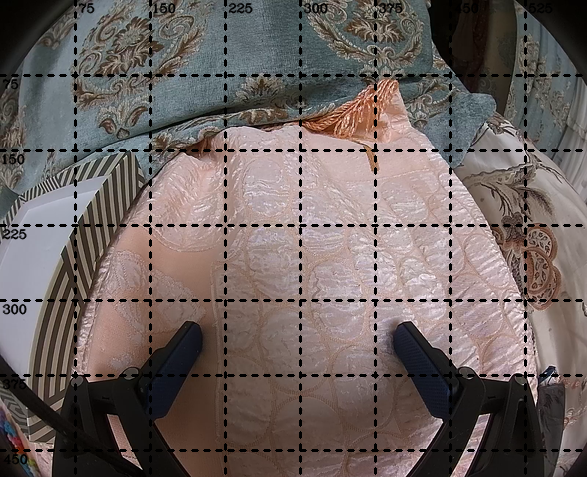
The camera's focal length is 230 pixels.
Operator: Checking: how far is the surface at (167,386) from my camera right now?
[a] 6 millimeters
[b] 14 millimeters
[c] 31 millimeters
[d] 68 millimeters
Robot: d
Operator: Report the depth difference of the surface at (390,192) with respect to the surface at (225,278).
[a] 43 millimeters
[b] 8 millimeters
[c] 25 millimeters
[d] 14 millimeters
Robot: a
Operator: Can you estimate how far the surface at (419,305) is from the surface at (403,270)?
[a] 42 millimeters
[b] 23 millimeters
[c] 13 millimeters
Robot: b
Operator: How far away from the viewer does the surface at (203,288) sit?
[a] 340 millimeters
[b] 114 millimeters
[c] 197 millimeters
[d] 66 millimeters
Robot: b
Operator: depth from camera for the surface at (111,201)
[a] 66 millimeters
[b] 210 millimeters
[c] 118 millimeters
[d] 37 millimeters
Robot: c
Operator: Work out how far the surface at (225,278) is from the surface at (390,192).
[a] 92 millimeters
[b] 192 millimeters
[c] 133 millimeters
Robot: c
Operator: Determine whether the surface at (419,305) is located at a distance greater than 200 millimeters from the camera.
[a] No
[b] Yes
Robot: a
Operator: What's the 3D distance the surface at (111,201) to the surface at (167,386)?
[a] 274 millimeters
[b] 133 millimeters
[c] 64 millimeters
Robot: b
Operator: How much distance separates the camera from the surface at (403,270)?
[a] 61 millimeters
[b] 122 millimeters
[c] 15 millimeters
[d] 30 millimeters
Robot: b
